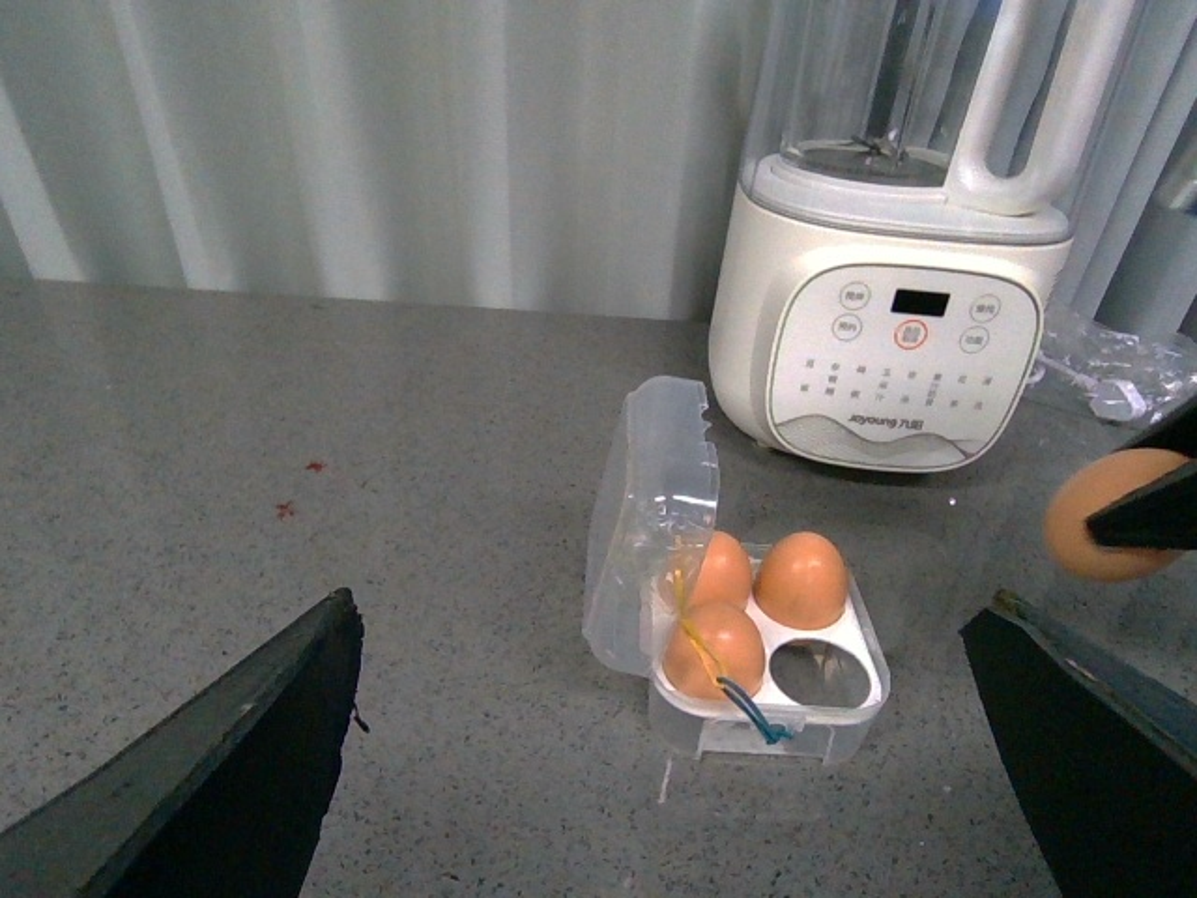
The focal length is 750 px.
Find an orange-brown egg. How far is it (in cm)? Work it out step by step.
Location: (799, 593)
Edges: (792, 625), (815, 534)
Size in the image = sqrt((815 - 792)**2 + (625 - 534)**2) = 94 px
Physical size ~ 4.3 cm
Depth = focal length * physical size / size in the image = 750 * 4.3 / 94 = 34.3 cm
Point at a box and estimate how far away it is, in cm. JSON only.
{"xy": [825, 691], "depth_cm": 31.1}
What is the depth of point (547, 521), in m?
0.441
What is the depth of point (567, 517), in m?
0.446
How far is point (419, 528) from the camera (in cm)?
43.0
